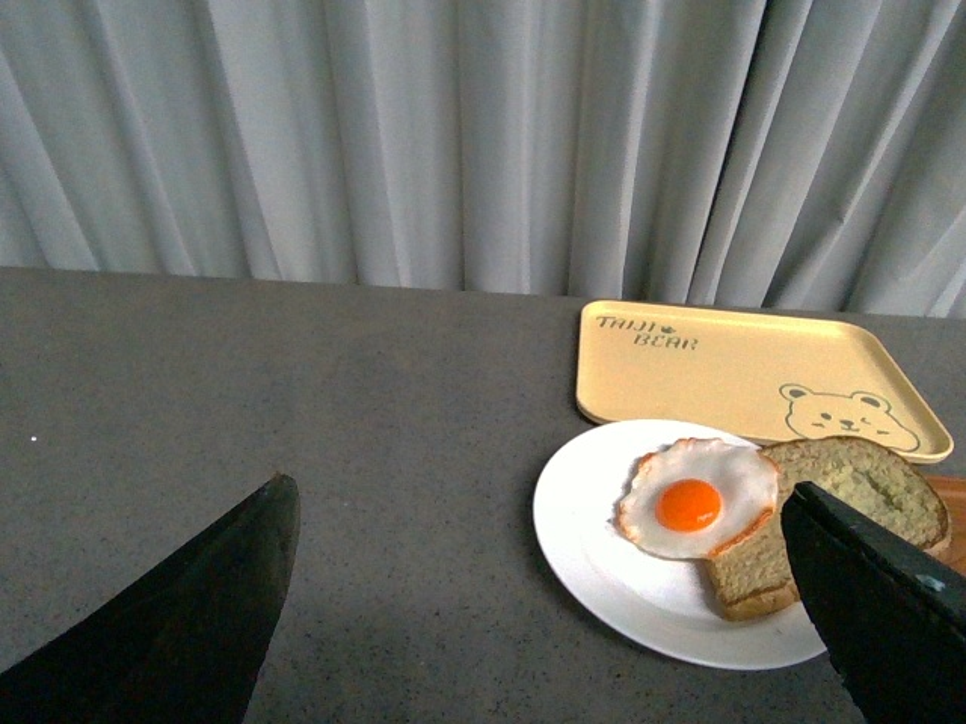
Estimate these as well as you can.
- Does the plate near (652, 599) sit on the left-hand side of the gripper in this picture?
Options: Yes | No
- No
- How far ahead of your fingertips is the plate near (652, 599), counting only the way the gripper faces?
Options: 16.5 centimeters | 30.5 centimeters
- 16.5 centimeters
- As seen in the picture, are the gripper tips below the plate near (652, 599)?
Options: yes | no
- no
